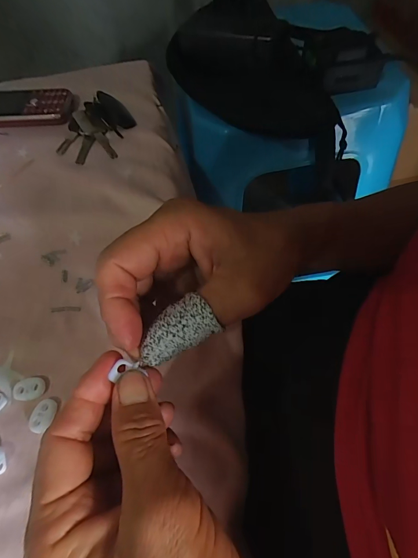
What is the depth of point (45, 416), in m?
0.24
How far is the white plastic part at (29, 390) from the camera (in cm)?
25.0
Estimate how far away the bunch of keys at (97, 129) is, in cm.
38.4
